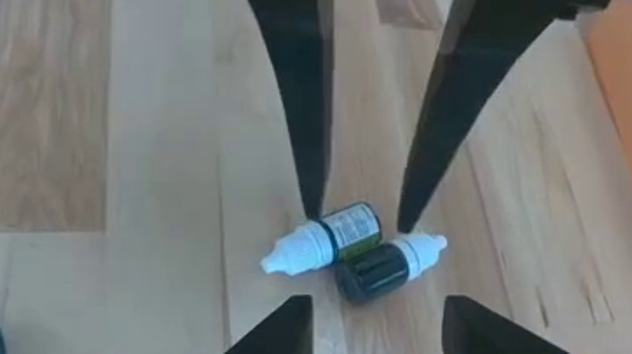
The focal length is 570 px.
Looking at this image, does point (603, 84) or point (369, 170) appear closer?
point (369, 170)

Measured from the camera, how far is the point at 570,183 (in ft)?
0.935

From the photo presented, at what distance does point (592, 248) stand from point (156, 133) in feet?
0.684

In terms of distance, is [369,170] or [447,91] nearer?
[447,91]

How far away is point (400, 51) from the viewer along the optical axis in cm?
29.6

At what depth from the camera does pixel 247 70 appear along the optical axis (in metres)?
0.263

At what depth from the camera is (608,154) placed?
303 millimetres

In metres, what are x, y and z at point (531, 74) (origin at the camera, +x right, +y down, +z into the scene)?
(0.119, -0.056, 0.316)

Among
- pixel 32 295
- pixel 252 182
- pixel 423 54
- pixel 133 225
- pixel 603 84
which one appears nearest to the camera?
pixel 32 295

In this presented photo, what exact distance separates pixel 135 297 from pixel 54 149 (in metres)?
0.067

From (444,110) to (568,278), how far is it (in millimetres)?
151

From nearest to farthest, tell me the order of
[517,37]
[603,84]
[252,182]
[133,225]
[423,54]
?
[517,37]
[133,225]
[252,182]
[423,54]
[603,84]

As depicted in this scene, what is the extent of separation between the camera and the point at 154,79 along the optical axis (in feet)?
0.812

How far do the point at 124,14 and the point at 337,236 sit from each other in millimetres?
140

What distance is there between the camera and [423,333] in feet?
0.737

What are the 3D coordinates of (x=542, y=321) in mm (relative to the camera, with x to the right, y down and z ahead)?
(99, 63, 242)

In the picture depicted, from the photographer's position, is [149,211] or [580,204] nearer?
[149,211]

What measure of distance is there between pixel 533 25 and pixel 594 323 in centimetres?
17.1

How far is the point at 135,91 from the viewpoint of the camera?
242 millimetres

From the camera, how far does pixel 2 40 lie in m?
0.237

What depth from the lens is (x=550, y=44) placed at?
0.333 metres

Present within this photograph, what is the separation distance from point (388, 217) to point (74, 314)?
0.130 meters

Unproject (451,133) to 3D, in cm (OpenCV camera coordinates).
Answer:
(3.6, -1.1, 15.0)
